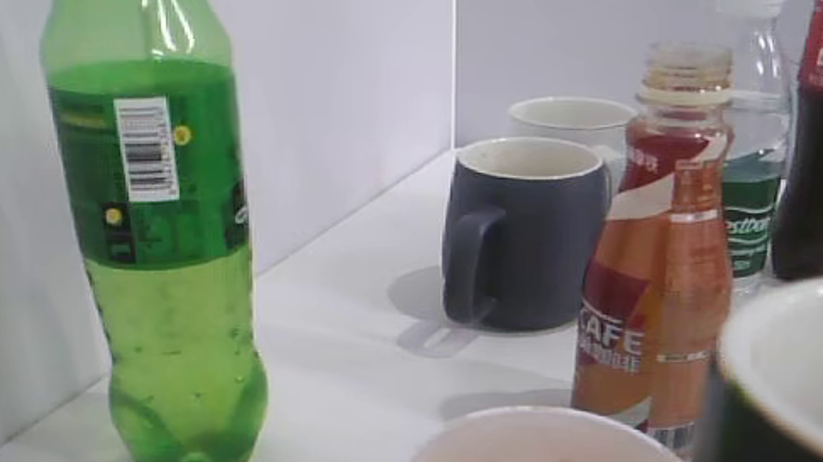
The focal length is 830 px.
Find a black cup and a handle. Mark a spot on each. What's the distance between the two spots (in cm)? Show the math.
Black cup: pixel (527, 195), depth ~ 40.9 cm
Handle: pixel (466, 303), depth ~ 40.4 cm
Difference in the image plane ~ 6.1 cm
Depth difference = 40.9 - 40.4 = 0.5 cm
Total distance = sqrt(difference in the image plane**2 + depth difference**2) = sqrt(6.1**2 + 0.5**2) = 6.1 cm
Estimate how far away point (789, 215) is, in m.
0.490
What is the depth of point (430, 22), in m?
0.699
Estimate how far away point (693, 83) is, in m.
0.281
